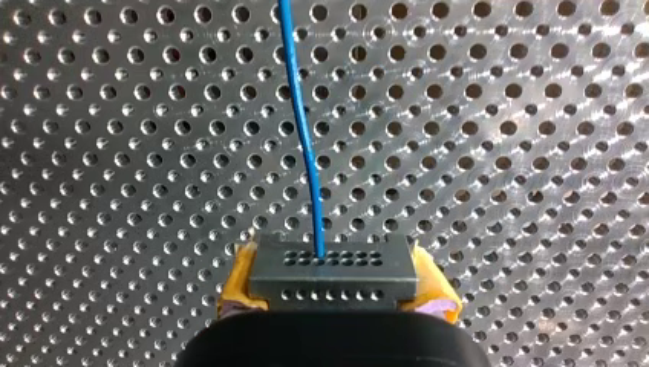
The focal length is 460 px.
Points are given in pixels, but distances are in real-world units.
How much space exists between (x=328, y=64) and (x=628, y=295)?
0.229m

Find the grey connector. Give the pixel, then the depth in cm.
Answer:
(332, 276), 11.1 cm

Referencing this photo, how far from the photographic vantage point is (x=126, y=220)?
0.293 m

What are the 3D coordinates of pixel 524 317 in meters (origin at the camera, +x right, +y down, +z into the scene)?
(0.127, 0.077, 0.296)

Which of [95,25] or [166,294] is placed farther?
[166,294]

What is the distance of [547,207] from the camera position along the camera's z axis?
0.265 metres

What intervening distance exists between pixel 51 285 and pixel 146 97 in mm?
158

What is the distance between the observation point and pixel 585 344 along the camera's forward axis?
301 millimetres

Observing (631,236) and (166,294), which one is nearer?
(631,236)

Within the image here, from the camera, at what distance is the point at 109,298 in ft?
1.046

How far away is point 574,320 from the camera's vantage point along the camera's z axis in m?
0.294

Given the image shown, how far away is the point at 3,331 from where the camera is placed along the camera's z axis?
1.118ft

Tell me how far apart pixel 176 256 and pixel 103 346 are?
0.103 meters

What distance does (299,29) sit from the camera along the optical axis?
0.239m

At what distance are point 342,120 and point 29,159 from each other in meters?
0.194

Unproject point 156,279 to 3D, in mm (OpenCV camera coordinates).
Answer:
(-113, 55, 309)

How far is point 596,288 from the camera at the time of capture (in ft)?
0.931

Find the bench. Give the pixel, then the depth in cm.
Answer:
[115,153], 27.5 cm

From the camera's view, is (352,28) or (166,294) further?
(166,294)
